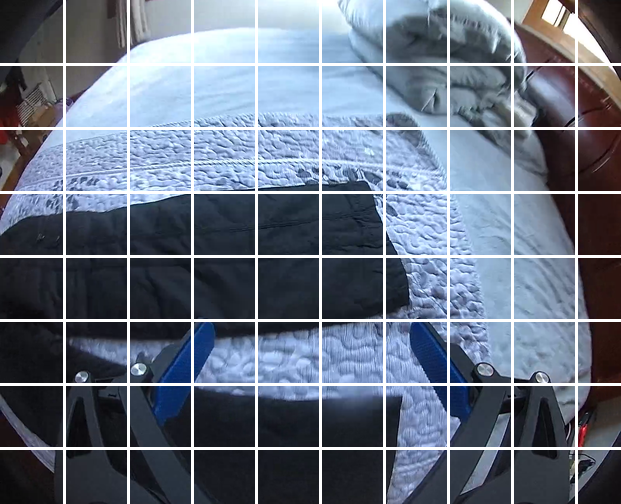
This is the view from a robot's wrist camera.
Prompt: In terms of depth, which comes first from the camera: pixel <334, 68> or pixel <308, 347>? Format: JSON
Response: {"estimate": "pixel <308, 347>"}

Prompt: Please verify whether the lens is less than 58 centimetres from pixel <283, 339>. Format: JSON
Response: {"estimate": true}

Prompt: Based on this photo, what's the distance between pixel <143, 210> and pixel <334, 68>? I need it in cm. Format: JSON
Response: {"estimate_cm": 67.6}

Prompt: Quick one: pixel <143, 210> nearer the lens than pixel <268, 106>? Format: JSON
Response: {"estimate": true}

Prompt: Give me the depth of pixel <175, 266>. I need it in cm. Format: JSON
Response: {"estimate_cm": 25.4}

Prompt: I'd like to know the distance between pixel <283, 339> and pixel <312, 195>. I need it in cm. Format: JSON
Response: {"estimate_cm": 19.8}

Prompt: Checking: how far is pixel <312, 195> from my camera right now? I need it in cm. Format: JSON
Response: {"estimate_cm": 33.1}

